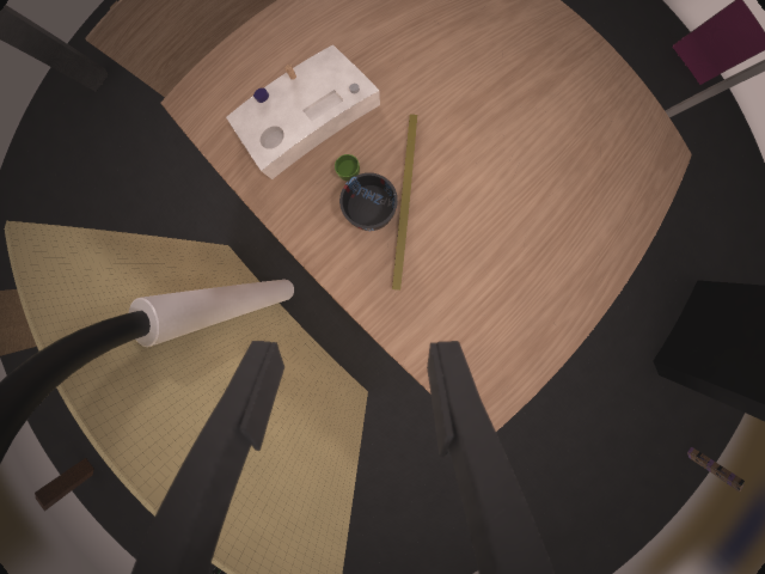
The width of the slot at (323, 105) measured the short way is 2.6 cm.
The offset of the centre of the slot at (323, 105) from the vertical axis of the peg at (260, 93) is 10.0 cm.
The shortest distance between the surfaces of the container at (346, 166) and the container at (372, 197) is 1.2 cm.
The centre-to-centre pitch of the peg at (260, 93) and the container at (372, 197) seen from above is 23.7 cm.
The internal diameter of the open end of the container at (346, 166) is 3.1 cm.
